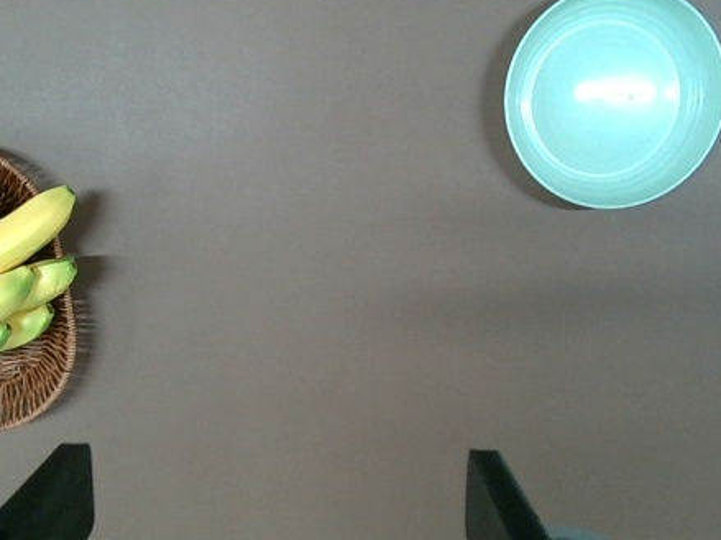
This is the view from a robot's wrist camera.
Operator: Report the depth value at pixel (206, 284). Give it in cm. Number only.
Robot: 60.7
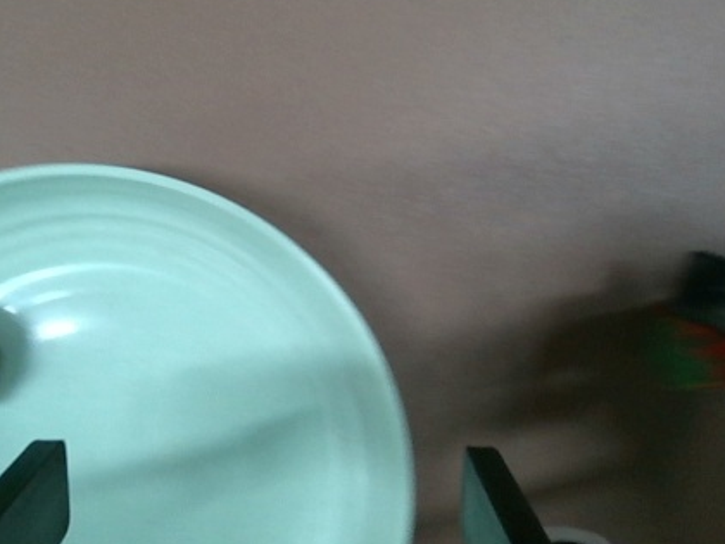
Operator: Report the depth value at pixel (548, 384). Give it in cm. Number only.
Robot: 24.4
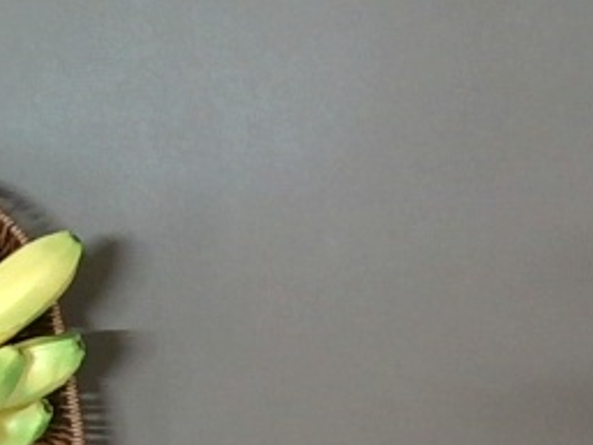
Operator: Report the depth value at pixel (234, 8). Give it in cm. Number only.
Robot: 59.6
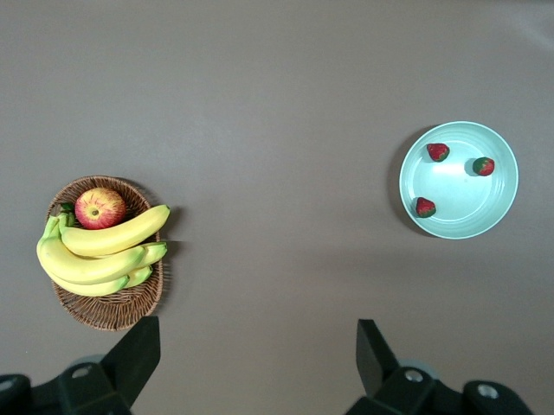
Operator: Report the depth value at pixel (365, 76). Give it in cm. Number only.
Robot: 57.1
